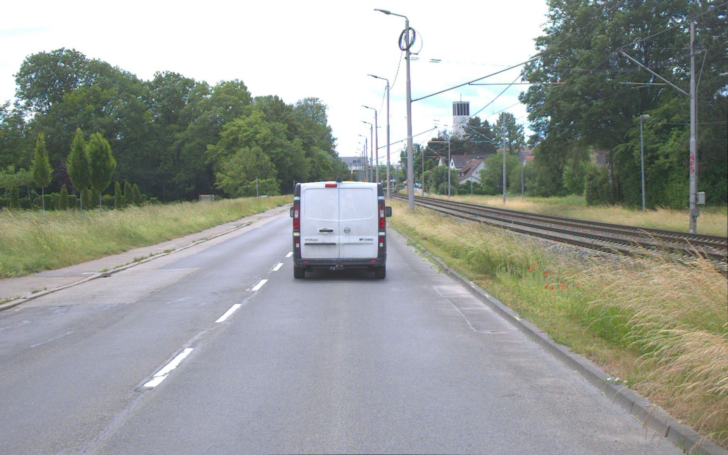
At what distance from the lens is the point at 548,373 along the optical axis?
39.4 feet

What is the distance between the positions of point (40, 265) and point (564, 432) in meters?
21.1

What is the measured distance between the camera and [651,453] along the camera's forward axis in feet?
26.8

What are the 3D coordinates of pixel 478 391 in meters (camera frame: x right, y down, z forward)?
(0.98, 1.40, 10.86)

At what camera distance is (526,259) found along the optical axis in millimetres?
23284

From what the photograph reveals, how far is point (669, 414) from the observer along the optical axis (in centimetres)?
906

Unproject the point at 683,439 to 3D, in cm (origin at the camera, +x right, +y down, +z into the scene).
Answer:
(204, 137, 825)

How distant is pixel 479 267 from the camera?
26.7 m

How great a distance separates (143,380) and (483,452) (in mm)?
4258

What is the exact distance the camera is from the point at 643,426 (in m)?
9.03

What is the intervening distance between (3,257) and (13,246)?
80.4 inches

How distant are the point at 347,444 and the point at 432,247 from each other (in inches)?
1198

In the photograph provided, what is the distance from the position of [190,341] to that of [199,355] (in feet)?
4.60

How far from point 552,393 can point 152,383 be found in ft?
11.1

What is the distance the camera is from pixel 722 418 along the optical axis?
289 inches

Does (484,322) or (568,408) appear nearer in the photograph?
(568,408)

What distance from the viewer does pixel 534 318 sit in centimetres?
1583

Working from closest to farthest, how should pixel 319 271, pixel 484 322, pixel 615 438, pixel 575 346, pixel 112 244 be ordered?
pixel 615 438
pixel 575 346
pixel 484 322
pixel 319 271
pixel 112 244

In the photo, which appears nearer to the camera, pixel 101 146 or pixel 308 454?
pixel 308 454

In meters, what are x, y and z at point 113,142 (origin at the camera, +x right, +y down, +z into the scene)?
(-14.97, -4.83, 78.29)

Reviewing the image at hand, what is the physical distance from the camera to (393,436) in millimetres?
8715

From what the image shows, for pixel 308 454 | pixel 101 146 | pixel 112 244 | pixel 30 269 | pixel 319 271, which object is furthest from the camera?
pixel 101 146

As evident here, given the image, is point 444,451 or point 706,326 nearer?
point 444,451
